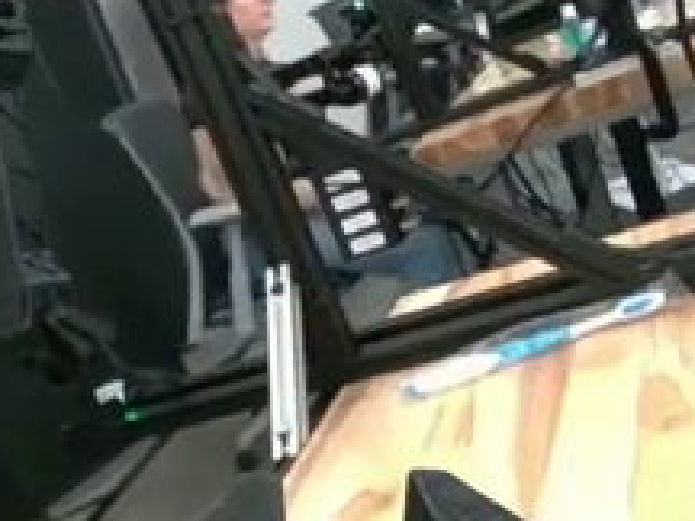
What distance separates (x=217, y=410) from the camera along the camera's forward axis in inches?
34.32

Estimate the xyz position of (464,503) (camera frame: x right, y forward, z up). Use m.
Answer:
(0.011, 0.096, -0.022)

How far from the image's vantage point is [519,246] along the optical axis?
0.747 metres

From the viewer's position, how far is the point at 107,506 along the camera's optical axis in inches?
132.08

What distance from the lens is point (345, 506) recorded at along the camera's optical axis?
613 millimetres

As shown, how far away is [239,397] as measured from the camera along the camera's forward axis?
0.861 metres

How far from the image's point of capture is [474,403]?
0.691 meters

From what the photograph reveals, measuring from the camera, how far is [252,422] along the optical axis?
840mm

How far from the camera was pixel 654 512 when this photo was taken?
491mm

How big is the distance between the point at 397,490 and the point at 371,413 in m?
0.131

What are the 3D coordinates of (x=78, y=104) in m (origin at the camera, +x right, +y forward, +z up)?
(-0.904, 3.500, 0.520)

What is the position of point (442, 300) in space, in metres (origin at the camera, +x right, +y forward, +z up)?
(0.079, 0.907, -0.036)

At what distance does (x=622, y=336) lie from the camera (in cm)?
70.3
